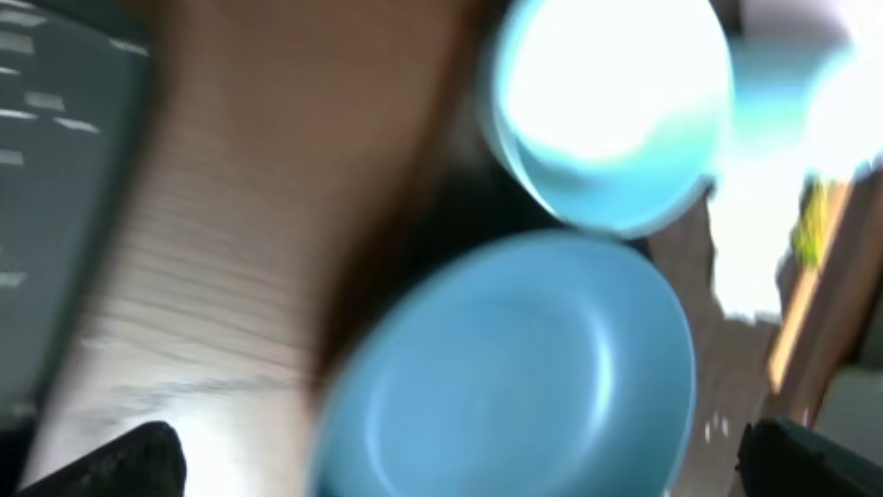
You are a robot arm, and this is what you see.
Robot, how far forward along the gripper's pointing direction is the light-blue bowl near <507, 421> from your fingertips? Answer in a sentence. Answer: The approach-axis offset between the TCP and the light-blue bowl near <507, 421> is 6.7 in.
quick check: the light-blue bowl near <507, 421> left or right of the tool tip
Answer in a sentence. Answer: For alignment with the light-blue bowl near <507, 421>, the direction of travel is right.
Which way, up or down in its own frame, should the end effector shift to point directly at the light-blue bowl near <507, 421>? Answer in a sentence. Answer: For pointing at the light-blue bowl near <507, 421>, the required vertical shift in the gripper frame is down.
